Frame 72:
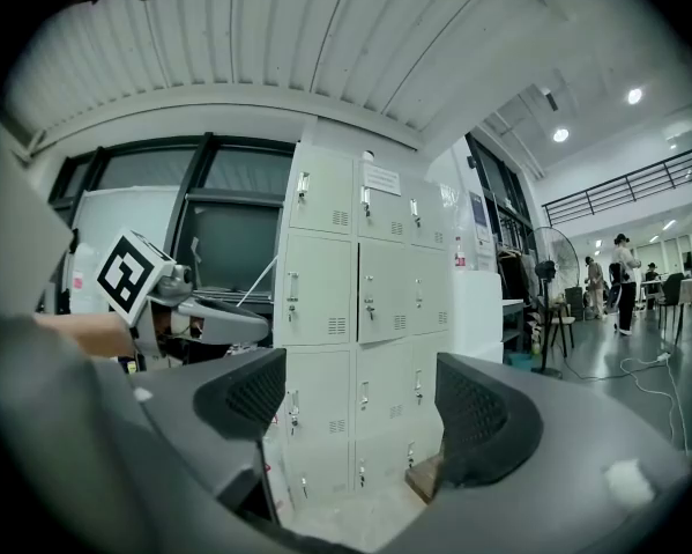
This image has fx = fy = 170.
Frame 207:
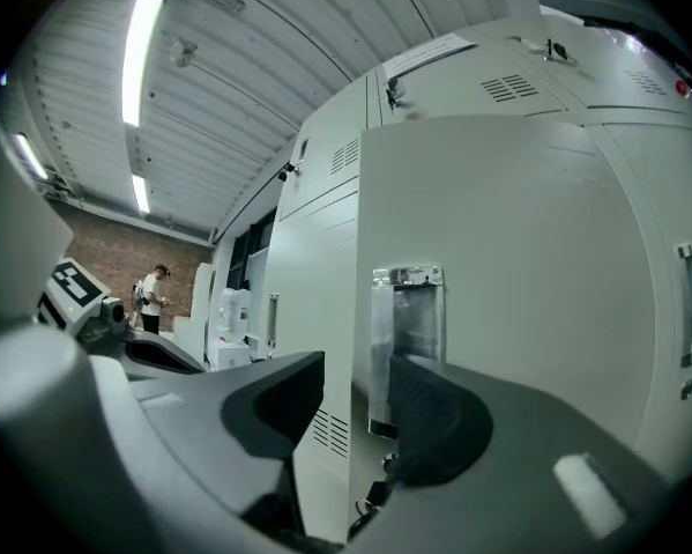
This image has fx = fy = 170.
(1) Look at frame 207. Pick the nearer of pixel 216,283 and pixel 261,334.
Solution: pixel 261,334
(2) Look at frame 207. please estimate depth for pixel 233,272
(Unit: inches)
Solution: about 127.3 inches
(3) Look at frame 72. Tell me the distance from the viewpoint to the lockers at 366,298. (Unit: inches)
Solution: about 28.3 inches
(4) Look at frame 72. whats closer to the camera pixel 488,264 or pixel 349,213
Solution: pixel 349,213
